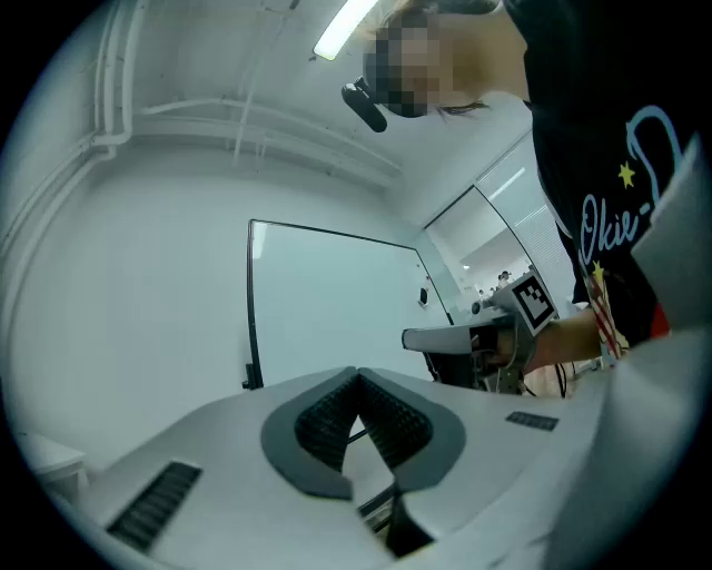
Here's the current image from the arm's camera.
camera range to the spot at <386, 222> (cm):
212.8
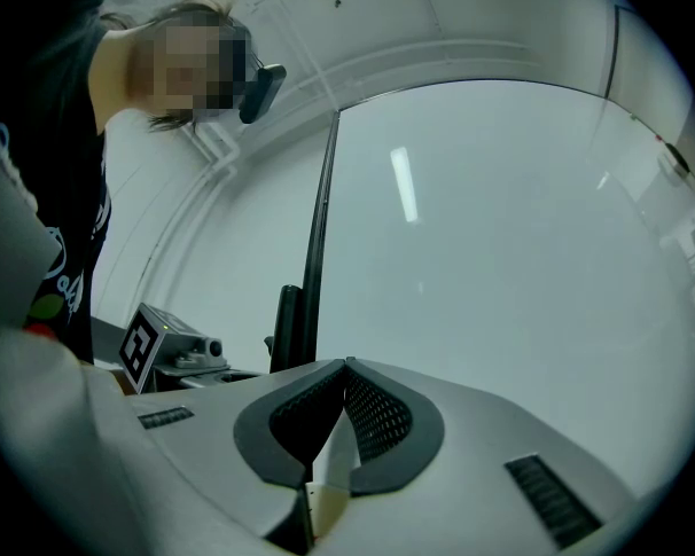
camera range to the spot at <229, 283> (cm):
96.5
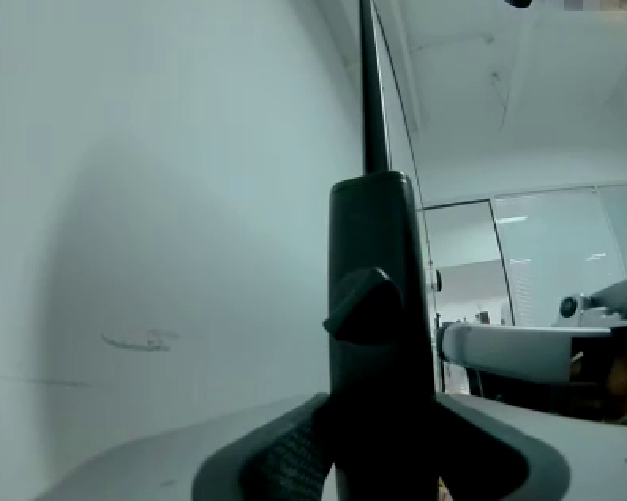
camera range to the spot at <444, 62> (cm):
169.8
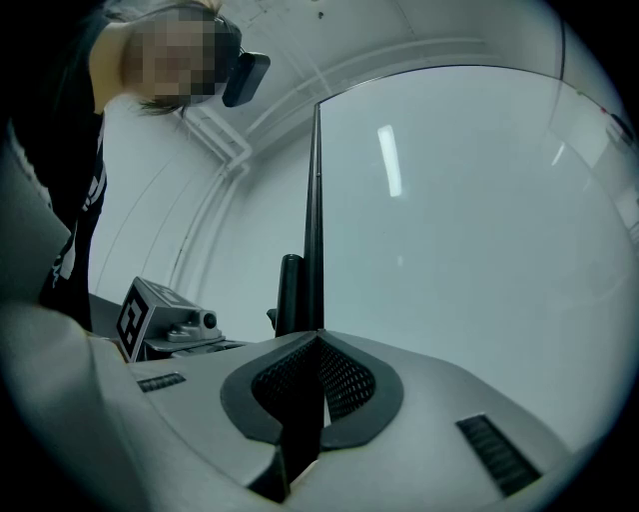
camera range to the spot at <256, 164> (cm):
185.4
